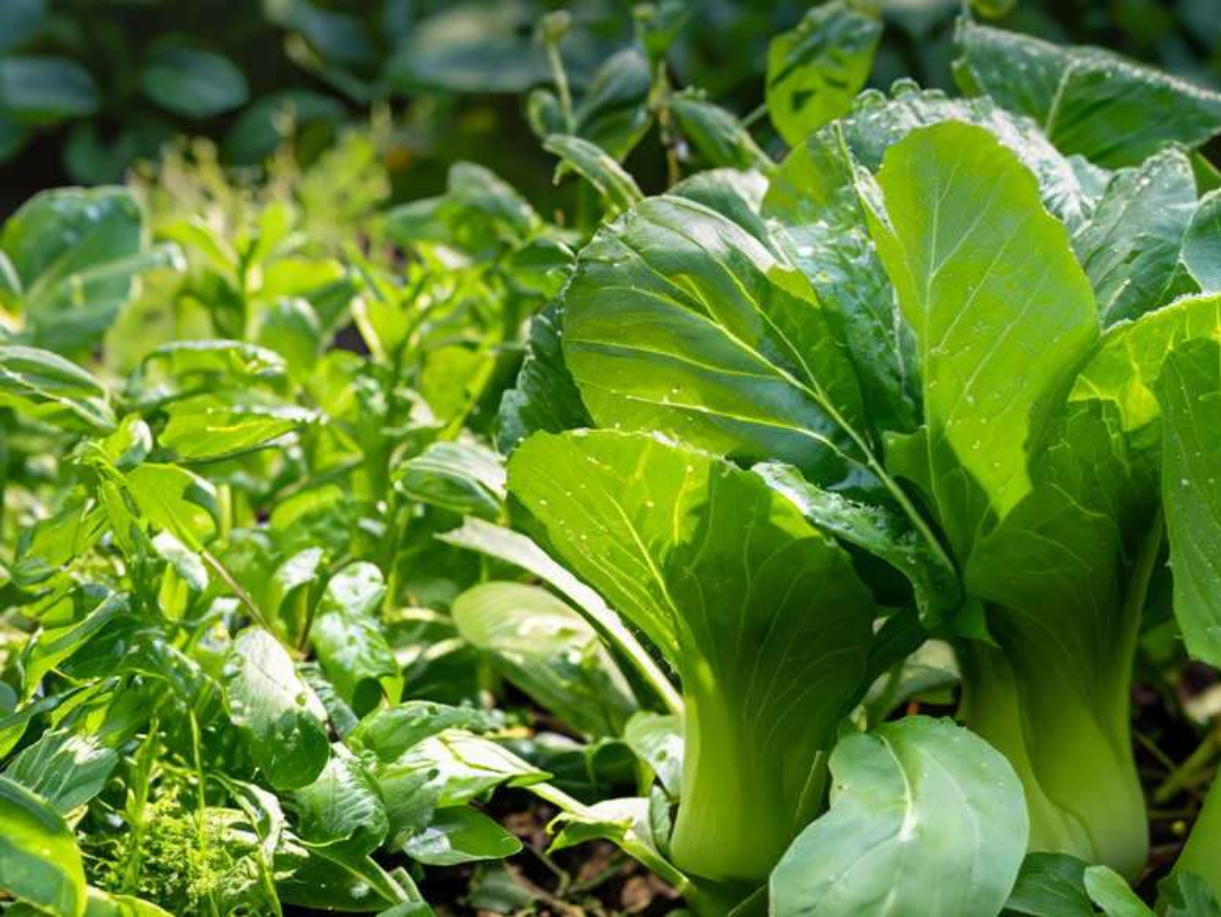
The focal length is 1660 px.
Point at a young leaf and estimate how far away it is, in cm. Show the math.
Pixel: (713, 624)
Opposite edges: (619, 434), (805, 815)
Apparent size = sqrt((805 - 619)^2 + (815 - 434)^2) = 424 px
Physical size ≈ 12.3 cm
Distance = focal length * physical size / apparent size = 1660 * 12.3 / 424 = 48.2 cm
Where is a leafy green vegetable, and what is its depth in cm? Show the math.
Pixel: (909, 828)
Opposite edges: (771, 889), (1017, 782)
Apparent size = sqrt((1017 - 771)^2 + (889 - 782)^2) = 268 px
Physical size ≈ 6.8 cm
Distance = focal length * physical size / apparent size = 1660 * 6.8 / 268 = 42.1 cm
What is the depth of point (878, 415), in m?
0.534
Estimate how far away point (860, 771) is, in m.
0.444
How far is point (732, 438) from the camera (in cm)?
51.0
